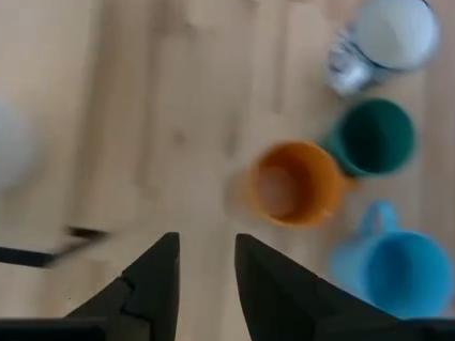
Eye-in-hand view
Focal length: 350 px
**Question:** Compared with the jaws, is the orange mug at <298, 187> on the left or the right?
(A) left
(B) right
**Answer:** B

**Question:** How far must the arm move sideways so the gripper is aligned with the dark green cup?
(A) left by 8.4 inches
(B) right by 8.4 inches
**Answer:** B

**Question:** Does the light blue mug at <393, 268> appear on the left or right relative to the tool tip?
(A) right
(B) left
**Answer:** A

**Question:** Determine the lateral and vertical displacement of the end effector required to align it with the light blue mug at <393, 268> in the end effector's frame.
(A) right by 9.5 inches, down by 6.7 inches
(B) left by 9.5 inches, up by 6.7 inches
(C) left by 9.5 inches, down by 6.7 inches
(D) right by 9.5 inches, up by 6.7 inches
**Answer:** A

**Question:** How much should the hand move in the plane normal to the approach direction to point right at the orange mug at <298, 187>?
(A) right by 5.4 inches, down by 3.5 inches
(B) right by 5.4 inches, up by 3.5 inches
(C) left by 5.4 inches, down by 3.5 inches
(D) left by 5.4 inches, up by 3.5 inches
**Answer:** A

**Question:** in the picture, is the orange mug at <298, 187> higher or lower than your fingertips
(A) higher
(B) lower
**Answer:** A

